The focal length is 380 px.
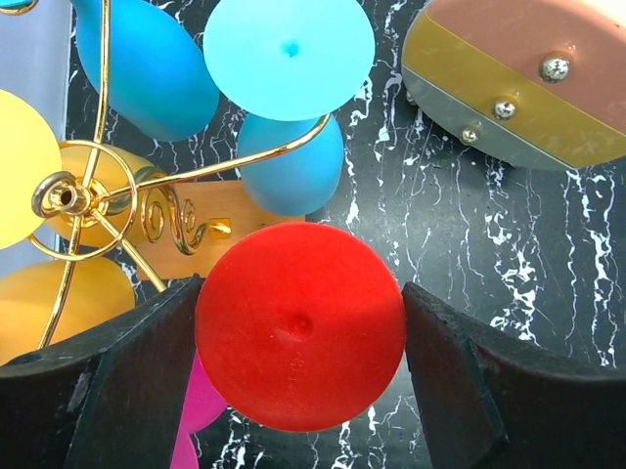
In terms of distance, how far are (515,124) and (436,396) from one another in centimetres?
36.2

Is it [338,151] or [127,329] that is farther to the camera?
[338,151]

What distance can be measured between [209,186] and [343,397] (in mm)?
386

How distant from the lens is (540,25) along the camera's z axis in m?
0.271

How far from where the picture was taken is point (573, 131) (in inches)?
13.62

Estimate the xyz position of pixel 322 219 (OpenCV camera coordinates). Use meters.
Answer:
(0.021, -0.023, 0.491)

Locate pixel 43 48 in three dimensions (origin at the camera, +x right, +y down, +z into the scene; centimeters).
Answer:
(-34.4, -24.8, 49.7)

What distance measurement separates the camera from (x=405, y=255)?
488 millimetres

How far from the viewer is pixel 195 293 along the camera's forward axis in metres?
0.135

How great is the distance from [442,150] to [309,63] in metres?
0.372

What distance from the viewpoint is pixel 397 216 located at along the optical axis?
49.0 cm

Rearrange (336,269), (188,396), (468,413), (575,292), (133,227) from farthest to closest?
(575,292) > (133,227) > (188,396) > (336,269) > (468,413)

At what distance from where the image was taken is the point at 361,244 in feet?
0.437

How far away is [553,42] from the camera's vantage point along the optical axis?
0.277 m

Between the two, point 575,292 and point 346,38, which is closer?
point 346,38

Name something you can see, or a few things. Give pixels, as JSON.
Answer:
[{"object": "wine glass rack", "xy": [73, 195]}]

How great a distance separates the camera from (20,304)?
225 mm

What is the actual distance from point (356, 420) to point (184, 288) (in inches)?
16.70
